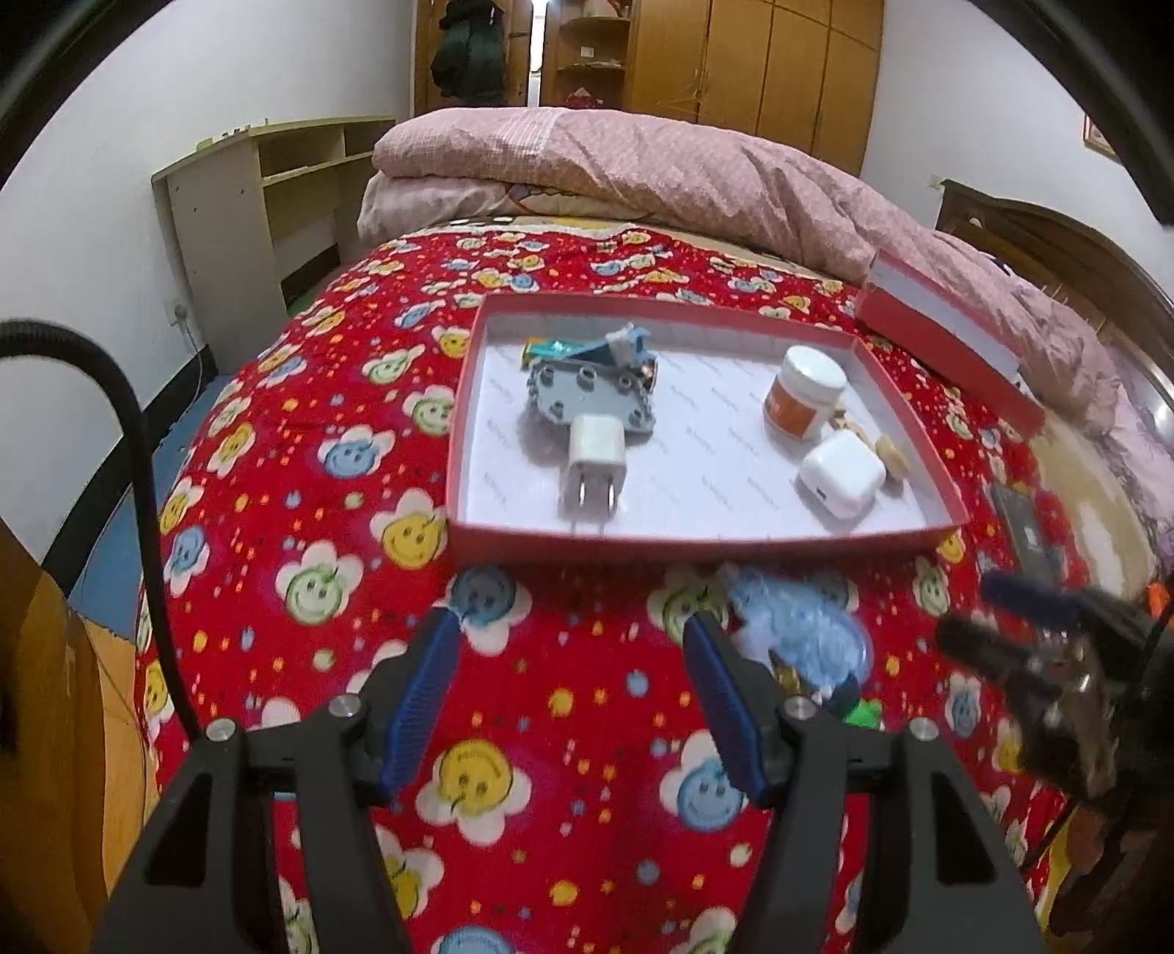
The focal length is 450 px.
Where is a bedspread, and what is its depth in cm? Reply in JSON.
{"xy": [572, 813], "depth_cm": 13.1}
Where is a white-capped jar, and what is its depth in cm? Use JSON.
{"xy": [808, 385], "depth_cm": 21.6}
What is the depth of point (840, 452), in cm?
21.3
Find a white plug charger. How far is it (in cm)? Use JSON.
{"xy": [596, 461], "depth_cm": 18.7}
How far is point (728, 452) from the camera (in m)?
0.232
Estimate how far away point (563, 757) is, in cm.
14.3
